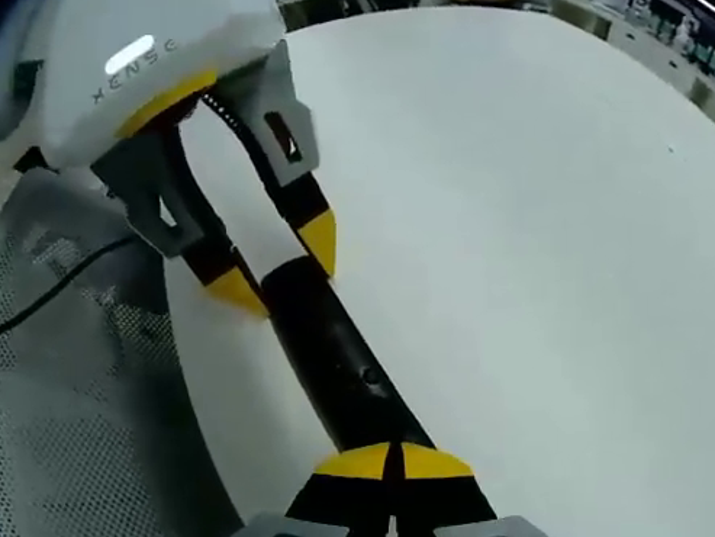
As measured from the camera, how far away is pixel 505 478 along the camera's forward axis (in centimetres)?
11.6

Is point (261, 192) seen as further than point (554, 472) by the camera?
Yes

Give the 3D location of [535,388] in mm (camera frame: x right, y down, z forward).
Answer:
(96, 64, 137)

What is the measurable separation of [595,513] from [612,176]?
281mm

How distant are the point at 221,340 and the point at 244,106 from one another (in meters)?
0.139

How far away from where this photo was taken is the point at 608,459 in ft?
0.341

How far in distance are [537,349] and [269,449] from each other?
0.531 feet

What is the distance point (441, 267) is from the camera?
183 mm

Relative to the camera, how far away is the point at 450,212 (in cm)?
20.3

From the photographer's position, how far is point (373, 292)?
0.595ft

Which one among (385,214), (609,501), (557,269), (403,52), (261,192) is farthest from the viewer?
(403,52)

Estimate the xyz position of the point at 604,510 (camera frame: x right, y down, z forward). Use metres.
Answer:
(0.137, 0.135, 0.088)

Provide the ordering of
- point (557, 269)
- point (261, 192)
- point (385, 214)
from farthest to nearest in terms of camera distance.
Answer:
point (261, 192), point (385, 214), point (557, 269)

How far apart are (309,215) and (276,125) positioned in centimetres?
5.0

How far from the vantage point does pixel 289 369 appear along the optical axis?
0.541 ft

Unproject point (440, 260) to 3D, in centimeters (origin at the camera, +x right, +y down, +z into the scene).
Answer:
(5.1, -0.5, 18.6)

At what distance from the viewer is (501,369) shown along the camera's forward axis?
14.6cm

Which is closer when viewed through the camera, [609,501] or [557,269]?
[609,501]

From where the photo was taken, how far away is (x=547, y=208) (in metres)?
0.196

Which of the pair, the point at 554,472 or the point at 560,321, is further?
the point at 560,321

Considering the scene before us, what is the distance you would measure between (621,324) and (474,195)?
140mm

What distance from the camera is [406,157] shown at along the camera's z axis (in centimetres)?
23.8

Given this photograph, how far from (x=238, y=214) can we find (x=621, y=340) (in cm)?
29.4
